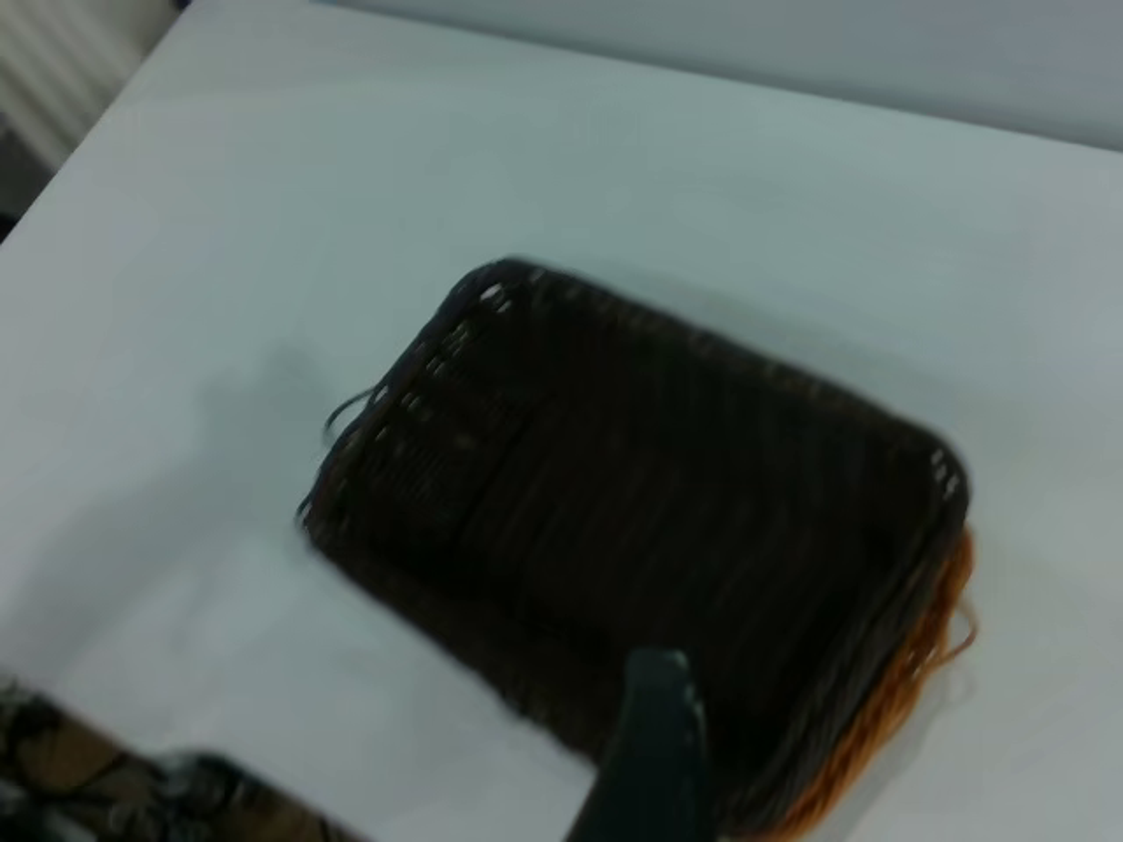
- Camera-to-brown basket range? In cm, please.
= 66.5
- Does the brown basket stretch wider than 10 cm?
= yes
